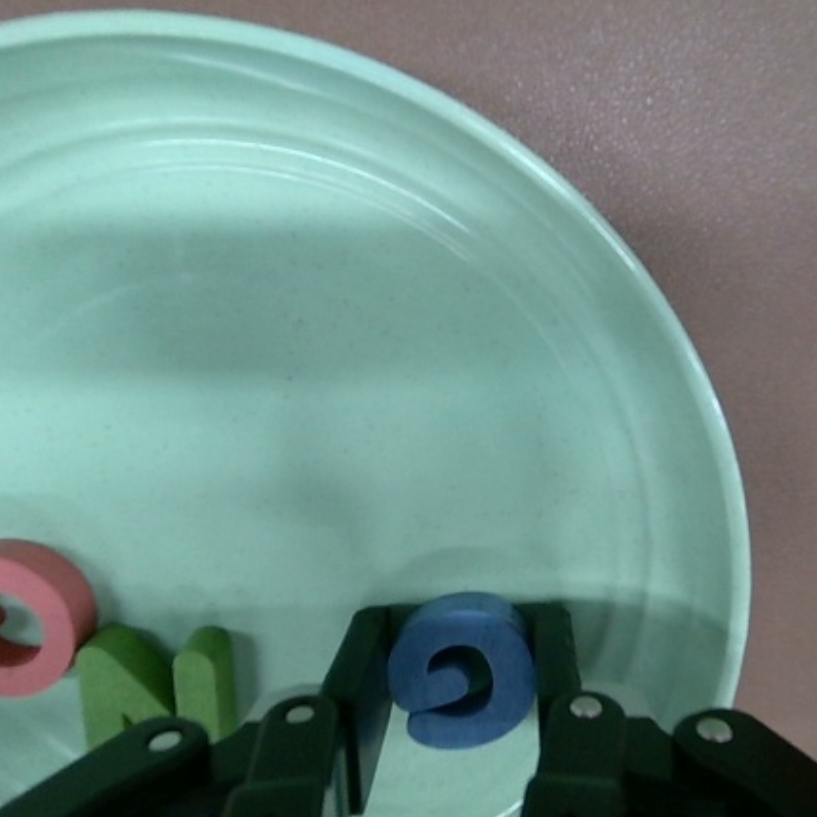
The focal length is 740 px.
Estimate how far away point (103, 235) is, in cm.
13.6
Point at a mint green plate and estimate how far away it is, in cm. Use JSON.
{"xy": [372, 301], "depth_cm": 13.9}
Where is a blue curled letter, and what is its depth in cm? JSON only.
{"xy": [456, 667], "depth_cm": 15.0}
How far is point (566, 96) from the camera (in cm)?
13.5
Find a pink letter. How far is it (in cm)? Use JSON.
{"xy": [0, 617], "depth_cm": 15.4}
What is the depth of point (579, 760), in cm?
10.2
